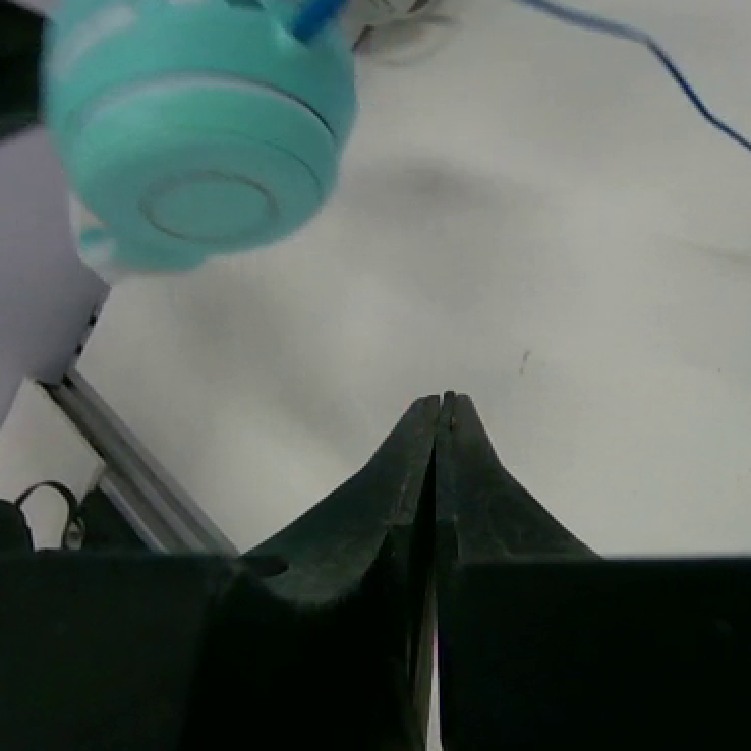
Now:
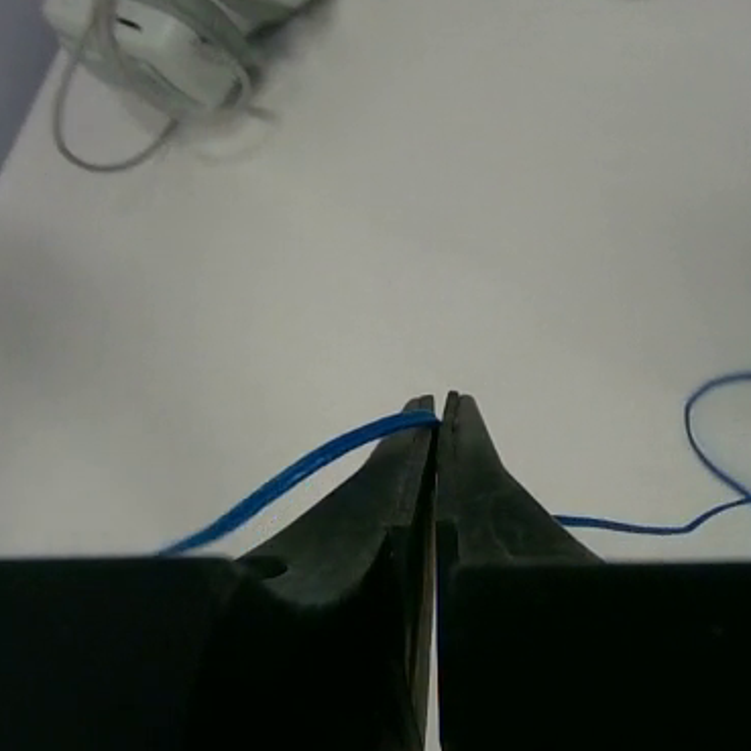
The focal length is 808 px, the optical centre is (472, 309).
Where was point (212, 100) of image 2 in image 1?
[404, 5]
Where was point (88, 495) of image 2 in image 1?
[293, 349]
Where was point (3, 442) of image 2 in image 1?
[210, 320]
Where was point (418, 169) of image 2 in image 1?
[591, 40]
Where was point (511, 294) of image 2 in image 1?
[683, 124]
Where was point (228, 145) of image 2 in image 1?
[413, 49]
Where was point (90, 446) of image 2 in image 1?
[293, 310]
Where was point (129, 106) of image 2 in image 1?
hidden
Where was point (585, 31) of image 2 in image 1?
out of view
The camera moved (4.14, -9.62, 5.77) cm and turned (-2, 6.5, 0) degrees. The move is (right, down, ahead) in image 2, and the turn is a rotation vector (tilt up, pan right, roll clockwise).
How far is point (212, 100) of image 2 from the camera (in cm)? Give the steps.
Same point in image 1: (404, 5)
Lens distortion: small
Corrected for the turn = (404, 5) rotated by (2, -6.5, 0) degrees = (309, -33)
Shift in y = -33 − 100 = -133 px
Pixels from centre = -33 − 309 = -342 px
Depth = (focal length × move down − pixels from centre × move ahead) / shift = (808 × (-9.62) − (-342) × 5.77) / (-133) = (-7772.96 − (-1973.34)) / (-133) = -5799.62 / (-133) = 43.6 cm
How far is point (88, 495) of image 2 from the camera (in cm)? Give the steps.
Same point in image 1: (293, 349)
Lens distortion: small
Corrected for the turn = (293, 349) rotated by (2, -6.5, 0) degrees = (194, 322)
Shift in y = 322 − 495 = -173 px
Pixels from centre = 322 − 309 = 13 px
Depth = (focal length × move down − pixels from centre × move ahead) / shift = (808 × (-9.62) − 13 × 5.77) / (-173) = (-7772.96 − 75.01) / (-173) = -7847.97 / (-173) = 45.4 cm
